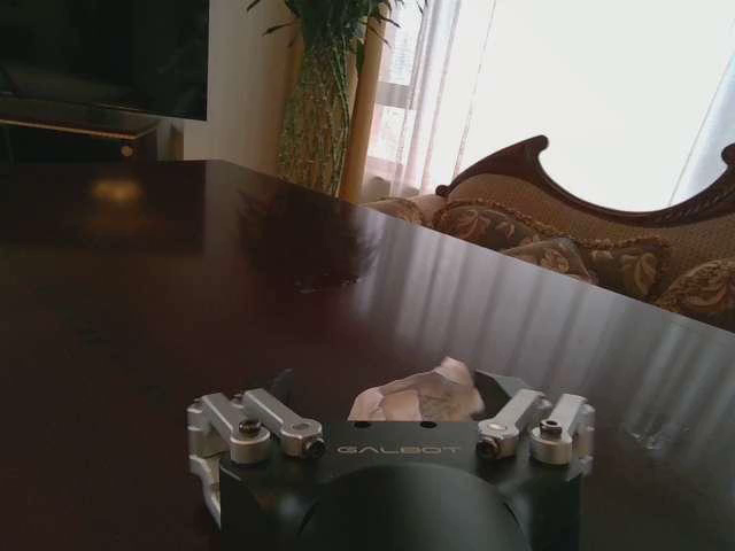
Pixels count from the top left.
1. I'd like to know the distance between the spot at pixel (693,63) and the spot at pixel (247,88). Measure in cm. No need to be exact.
Somewhere around 214cm.
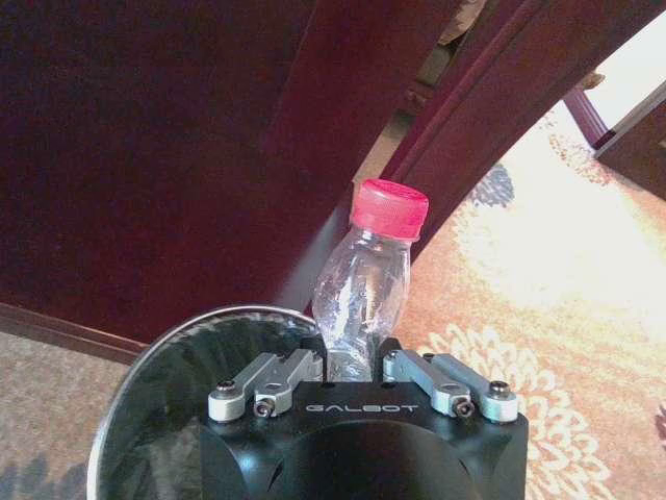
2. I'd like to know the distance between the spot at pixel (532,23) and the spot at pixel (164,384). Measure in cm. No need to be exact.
Somewhere around 35cm.
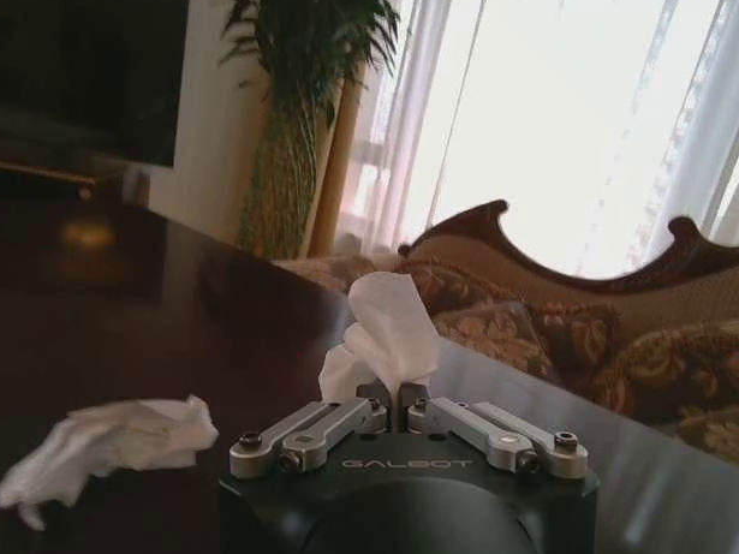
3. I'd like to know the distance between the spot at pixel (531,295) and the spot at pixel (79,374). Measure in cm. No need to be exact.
Somewhere around 142cm.
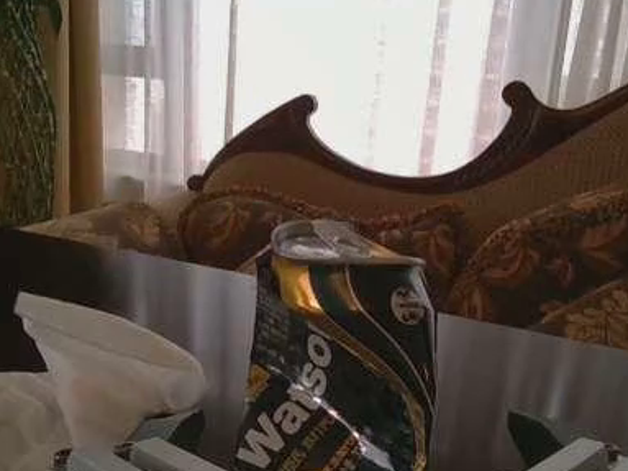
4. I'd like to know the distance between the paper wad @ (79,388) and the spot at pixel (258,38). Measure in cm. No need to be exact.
Somewhere around 229cm.
